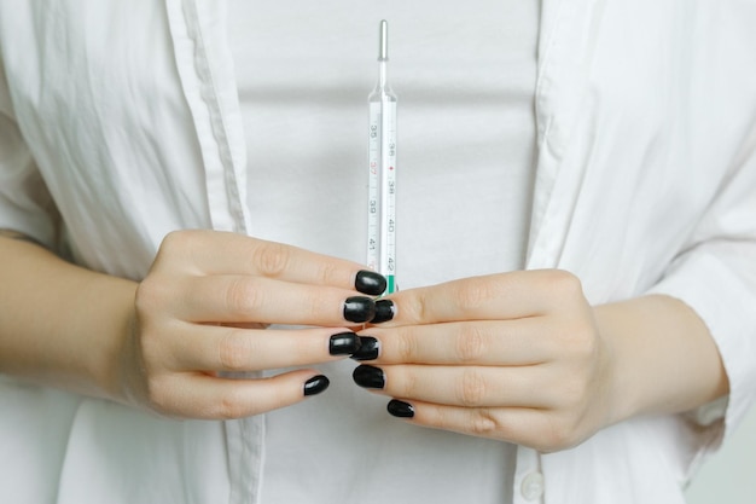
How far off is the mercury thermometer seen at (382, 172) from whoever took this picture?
Approx. 574 millimeters.

